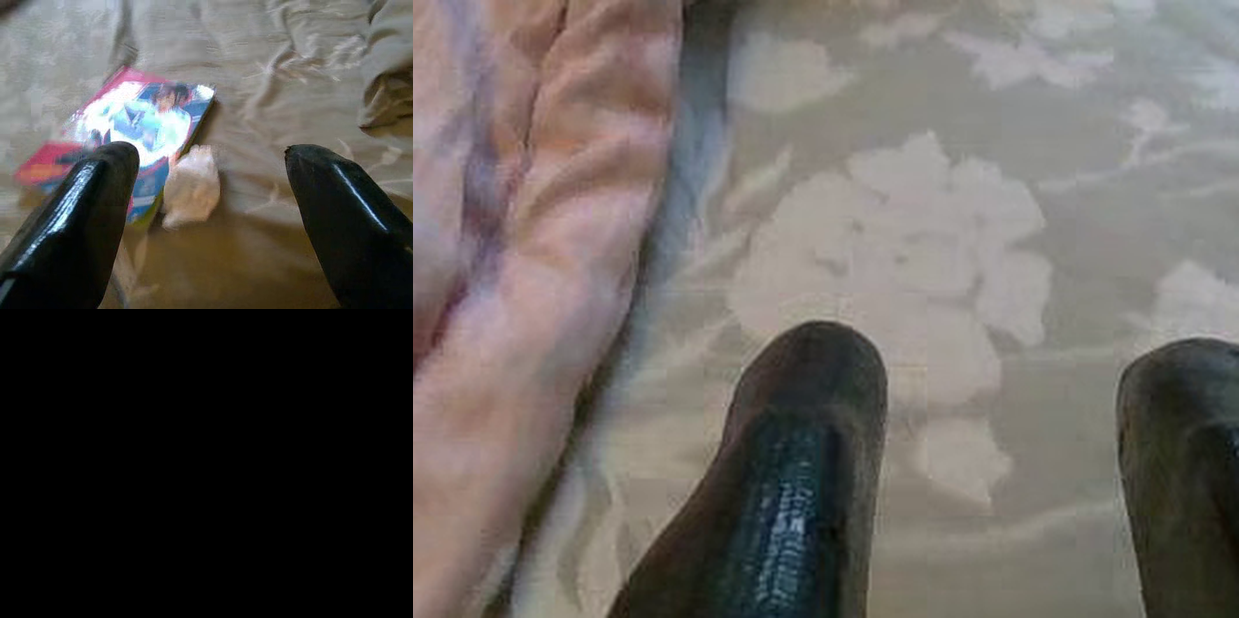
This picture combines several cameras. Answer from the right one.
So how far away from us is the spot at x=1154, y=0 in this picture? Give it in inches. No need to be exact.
Seen from the camera, the spot at x=1154, y=0 lies at a depth of 15 inches.
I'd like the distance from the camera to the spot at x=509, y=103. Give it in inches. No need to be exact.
The z-distance from the camera to the spot at x=509, y=103 is 11 inches.
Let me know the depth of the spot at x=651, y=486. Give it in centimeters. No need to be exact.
Seen from the camera, the spot at x=651, y=486 lies at a depth of 24 centimeters.
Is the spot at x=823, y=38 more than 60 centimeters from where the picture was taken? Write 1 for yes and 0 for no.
0
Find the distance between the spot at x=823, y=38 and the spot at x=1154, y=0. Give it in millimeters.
The real-world distance between the spot at x=823, y=38 and the spot at x=1154, y=0 is approximately 137 millimeters.
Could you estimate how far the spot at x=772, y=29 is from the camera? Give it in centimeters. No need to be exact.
In camera coordinates, the spot at x=772, y=29 has a depth of 36 centimeters.
